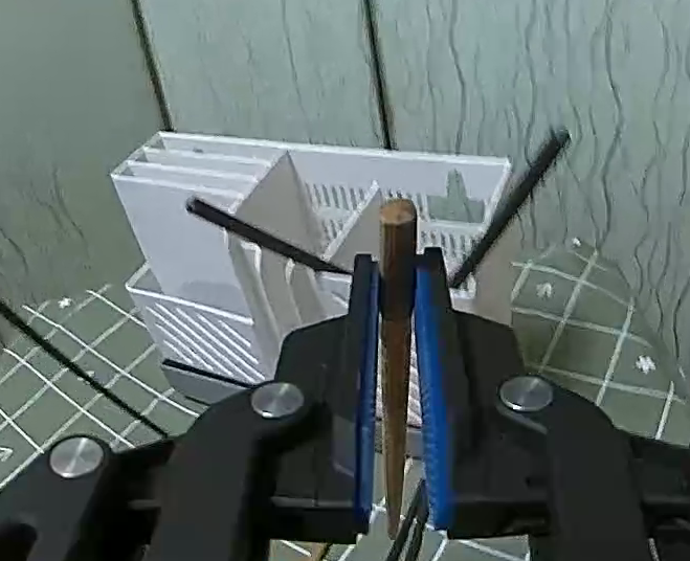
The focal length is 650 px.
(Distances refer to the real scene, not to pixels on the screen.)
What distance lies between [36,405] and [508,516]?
0.512 meters

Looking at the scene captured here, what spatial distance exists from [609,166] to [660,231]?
0.326 ft

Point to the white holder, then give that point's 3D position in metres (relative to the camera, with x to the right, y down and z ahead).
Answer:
[229,279], at (-0.069, 0.001, 0.388)

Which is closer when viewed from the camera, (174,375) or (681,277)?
(174,375)

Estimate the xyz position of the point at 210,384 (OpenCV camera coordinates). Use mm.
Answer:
(-95, 77, 452)

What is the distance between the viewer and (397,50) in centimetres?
72.0

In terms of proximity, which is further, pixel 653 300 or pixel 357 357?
pixel 653 300

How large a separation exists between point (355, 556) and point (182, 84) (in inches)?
32.67

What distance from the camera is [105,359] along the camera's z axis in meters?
0.530

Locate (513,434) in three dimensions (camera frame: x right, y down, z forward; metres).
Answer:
(0.021, 0.021, 0.081)

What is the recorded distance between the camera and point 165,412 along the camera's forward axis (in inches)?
18.84

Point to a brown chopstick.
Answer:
(394,353)

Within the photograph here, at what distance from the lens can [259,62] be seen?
859mm

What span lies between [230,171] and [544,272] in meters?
0.285

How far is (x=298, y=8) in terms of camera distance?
2.494 ft

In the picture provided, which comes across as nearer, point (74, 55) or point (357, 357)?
point (357, 357)

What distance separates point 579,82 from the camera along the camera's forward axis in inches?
24.22

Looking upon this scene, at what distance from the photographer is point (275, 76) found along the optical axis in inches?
33.69

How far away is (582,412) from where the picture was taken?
81mm
